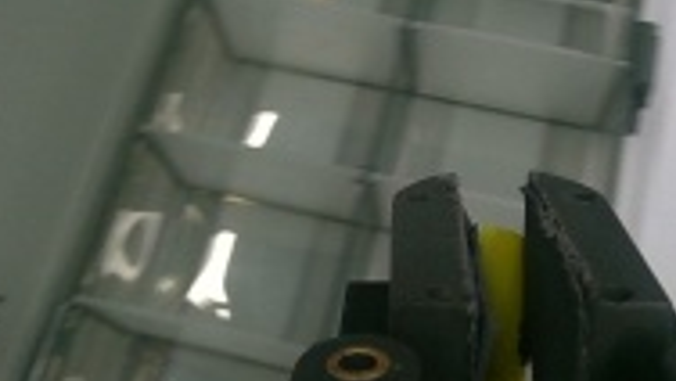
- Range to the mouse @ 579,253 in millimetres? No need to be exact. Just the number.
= not in this picture
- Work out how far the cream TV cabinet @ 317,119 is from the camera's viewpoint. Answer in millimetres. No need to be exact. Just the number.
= not in the image
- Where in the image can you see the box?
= 257,120
